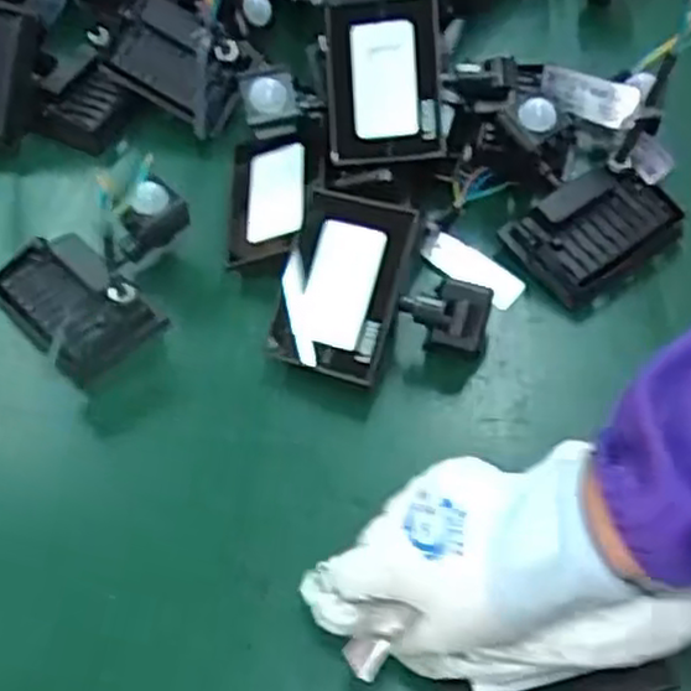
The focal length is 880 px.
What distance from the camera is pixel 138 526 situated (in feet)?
1.704

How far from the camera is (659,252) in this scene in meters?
0.605

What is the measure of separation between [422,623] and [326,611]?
50 mm

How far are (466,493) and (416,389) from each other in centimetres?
14.3

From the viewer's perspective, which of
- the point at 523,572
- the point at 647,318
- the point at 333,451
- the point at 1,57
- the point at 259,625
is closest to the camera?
the point at 523,572

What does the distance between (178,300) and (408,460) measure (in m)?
0.201

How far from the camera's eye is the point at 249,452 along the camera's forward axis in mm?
535

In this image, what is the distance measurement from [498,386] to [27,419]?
0.306 metres

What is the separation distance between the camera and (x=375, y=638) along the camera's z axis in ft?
1.355

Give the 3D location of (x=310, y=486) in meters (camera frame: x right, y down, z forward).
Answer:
(-0.021, 0.084, 0.524)

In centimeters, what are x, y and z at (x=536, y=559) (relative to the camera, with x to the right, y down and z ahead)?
(8.4, 9.4, 38.9)

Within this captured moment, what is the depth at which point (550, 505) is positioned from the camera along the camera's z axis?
1.315 ft

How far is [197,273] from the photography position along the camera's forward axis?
62.7 centimetres

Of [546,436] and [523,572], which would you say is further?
[546,436]

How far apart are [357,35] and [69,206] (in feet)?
0.814

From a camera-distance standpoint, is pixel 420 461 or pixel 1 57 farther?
pixel 1 57

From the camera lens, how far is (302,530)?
1.667 ft

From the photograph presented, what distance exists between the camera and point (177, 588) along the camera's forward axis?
0.490m

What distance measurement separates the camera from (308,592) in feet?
1.462

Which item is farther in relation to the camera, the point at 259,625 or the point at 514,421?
the point at 514,421

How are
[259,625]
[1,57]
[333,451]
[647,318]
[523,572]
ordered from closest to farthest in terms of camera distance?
[523,572], [259,625], [333,451], [647,318], [1,57]

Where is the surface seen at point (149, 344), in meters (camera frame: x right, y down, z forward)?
(-0.133, 0.000, 0.598)

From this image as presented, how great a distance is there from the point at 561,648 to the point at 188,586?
205mm
